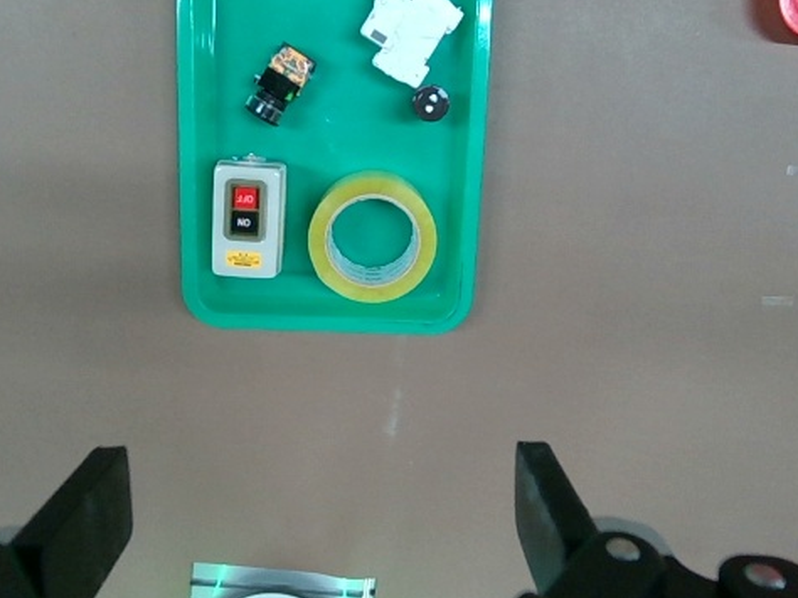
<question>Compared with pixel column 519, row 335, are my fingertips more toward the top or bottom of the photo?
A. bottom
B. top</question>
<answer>A</answer>
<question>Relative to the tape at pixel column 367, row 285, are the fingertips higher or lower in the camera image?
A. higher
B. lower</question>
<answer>B</answer>
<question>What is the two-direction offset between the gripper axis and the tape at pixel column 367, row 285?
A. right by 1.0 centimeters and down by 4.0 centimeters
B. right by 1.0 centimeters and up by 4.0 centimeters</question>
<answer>A</answer>
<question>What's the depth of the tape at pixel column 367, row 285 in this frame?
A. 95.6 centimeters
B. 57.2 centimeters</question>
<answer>B</answer>
